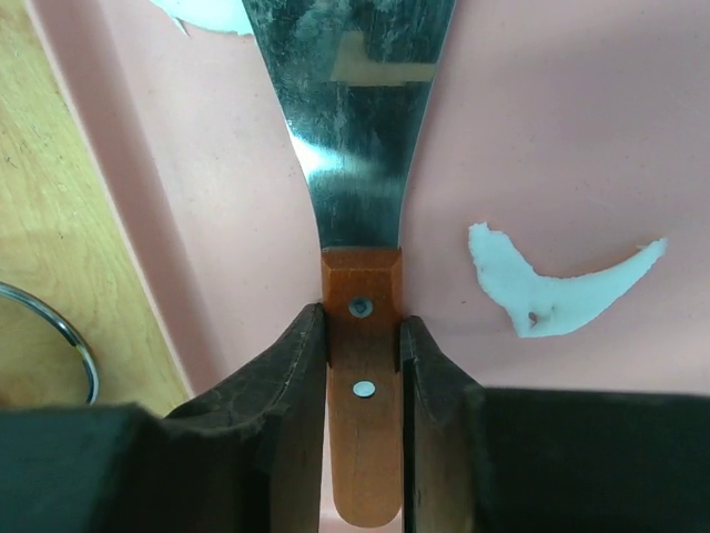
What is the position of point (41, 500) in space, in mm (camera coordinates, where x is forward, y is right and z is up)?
(32, -20, -15)

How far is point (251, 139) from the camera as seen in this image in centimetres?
12.7

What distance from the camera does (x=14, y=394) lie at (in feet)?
0.48

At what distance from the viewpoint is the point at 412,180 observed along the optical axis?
12.8cm

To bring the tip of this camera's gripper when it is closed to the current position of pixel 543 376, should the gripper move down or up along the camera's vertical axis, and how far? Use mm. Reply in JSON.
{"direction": "down", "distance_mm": 20}

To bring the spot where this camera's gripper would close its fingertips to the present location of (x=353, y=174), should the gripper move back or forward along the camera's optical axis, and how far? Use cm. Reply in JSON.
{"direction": "back", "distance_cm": 2.7}

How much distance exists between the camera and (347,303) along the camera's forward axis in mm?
132

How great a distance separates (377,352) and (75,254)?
0.10 meters

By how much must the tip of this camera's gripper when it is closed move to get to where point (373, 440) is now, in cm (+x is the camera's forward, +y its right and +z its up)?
(0.1, 0.2, -3.8)

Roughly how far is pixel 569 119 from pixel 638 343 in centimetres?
7.8

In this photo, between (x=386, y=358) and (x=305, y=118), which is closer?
(x=305, y=118)

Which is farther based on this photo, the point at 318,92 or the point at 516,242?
the point at 516,242

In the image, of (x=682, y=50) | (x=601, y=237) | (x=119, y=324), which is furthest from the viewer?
(x=119, y=324)

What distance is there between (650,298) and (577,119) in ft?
0.20

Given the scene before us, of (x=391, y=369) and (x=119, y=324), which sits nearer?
(x=391, y=369)

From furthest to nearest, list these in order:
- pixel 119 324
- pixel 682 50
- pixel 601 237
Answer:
pixel 119 324
pixel 601 237
pixel 682 50

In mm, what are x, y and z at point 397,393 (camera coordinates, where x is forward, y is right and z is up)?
(144, 13, -39)

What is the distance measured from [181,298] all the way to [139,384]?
4.7 centimetres

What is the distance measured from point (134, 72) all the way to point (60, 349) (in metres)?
0.10

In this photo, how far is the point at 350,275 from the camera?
0.13m

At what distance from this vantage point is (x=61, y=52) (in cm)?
12.2

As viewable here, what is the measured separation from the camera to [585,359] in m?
0.15

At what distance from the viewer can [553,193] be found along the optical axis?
0.13 metres

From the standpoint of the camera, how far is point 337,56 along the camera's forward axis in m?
0.11

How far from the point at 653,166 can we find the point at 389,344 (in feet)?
0.28

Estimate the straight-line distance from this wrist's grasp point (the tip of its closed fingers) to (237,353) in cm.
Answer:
4.6

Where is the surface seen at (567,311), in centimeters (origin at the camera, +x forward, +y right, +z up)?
(14.2, 6.5, -1.4)
